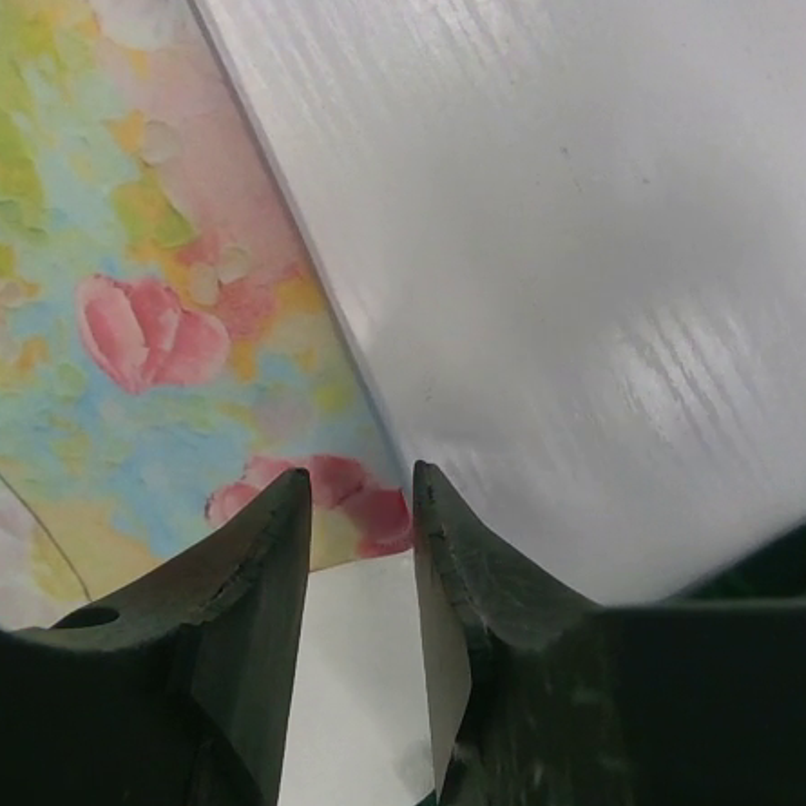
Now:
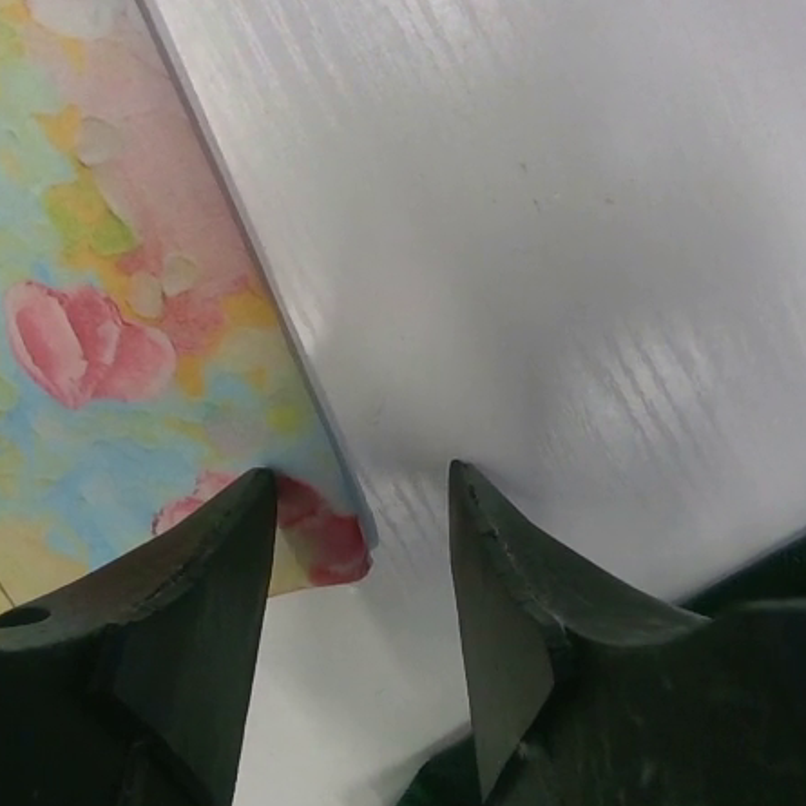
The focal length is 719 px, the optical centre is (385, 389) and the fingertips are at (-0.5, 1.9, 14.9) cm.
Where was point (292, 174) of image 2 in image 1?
[343, 166]
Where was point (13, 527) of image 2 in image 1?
[81, 508]
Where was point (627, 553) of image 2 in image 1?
[675, 518]
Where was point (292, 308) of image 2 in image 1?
[340, 293]
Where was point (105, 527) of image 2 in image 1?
[163, 509]
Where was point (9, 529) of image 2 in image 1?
[78, 510]
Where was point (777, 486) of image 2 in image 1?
out of view
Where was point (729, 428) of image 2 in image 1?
[767, 394]
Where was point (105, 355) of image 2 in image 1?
[165, 342]
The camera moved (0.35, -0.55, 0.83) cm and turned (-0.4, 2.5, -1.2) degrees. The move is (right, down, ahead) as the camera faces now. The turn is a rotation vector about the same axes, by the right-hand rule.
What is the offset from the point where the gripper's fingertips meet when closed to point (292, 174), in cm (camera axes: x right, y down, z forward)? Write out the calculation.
Match in image 1: (343, 166)
Lens distortion: small
Corrected for the turn = (343, 166) rotated by (0.4, -2.5, 1.2) degrees = (316, 159)
Disparity in x = 316 − 292 = 24 px
Pixels from centre = 316 − 385 = -69 px
Depth = (focal length × move right − pixels from centre × move ahead) ÷ disparity = (719 × 0.35 − (-69) × 0.83) ÷ 24 = (251.65 − (-57.27)) ÷ 24 = 308.92 ÷ 24 = 12.9 cm
Right of the camera = (x − centre x) × depth ÷ focal length = (292 − 385) × 12.9 ÷ 719 = -1.7 cm
Down from the camera = (y − centre y) × depth ÷ focal length = (174 − 389) × 12.9 ÷ 719 = -3.9 cm
From the fingertips = (right, down, depth) − fingertips = (-1.7, -3.9, 12.9) − (-0.5, 1.9, 14.9) = (-1.2, -5.8, -2.0) cm
Would the fingertips close on that exact spot? no
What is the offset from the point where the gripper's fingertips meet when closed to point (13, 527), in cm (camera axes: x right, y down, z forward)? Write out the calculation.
Match in image 1: (81, 508)
Lens distortion: small
Corrected for the turn = (81, 508) rotated by (0.4, -2.5, 1.2) degrees = (41, 498)
Disparity in y = 498 − 527 = -29 px
Pixels from centre = 498 − 389 = 109 px
Depth = (focal length × move down − pixels from centre × move ahead) ÷ disparity = (719 × (-0.55) − 109 × 0.83) ÷ (-29) = (-395.45 − 90.47) ÷ (-29) = -485.92 ÷ (-29) = 16.8 cm
Right of the camera = (x − centre x) × depth ÷ focal length = (13 − 385) × 16.8 ÷ 719 = -8.7 cm
Down from the camera = (y − centre y) × depth ÷ focal length = (527 − 389) × 16.8 ÷ 719 = 3.2 cm
From the fingertips = (right, down, depth) − fingertips = (-8.7, 3.2, 16.8) − (-0.5, 1.9, 14.9) = (-8.2, 1.3, 1.9) cm
Would the fingertips close on that exact spot? no
